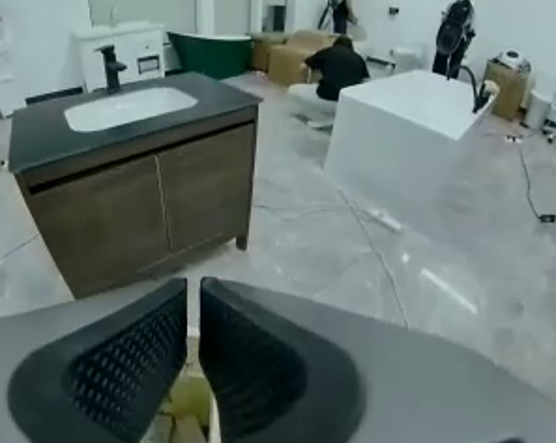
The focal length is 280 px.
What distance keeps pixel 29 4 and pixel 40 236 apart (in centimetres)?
255.9

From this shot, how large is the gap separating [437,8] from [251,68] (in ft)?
9.865

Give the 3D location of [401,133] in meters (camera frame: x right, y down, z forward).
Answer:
(0.650, -0.419, 1.418)

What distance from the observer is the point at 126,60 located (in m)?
2.339

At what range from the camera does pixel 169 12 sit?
267.1cm

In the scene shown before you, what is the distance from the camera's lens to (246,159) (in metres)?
1.009

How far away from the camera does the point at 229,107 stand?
2.682 ft

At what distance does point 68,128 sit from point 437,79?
2.562 m

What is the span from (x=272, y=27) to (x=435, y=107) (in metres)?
3.526

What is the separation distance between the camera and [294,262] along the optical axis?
54.02 inches

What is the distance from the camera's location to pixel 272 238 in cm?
145.4

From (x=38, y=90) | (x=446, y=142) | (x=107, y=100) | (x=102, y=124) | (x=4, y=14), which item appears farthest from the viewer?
(x=38, y=90)

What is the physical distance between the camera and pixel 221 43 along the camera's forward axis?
2.840 meters

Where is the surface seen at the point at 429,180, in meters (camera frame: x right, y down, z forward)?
(0.772, -0.175, 1.423)

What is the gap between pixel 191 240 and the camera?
1.064 metres

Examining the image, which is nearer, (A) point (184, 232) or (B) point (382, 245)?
(A) point (184, 232)

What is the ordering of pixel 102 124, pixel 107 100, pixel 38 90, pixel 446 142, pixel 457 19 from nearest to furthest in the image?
pixel 102 124, pixel 107 100, pixel 446 142, pixel 38 90, pixel 457 19

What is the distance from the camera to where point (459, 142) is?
4.298 ft

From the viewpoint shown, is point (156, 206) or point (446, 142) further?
point (446, 142)

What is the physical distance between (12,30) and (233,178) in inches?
118.64

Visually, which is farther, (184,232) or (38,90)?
(38,90)

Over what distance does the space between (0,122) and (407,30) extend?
18.969ft

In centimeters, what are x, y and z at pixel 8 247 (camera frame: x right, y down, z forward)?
(-132.2, 22.7, 106.4)
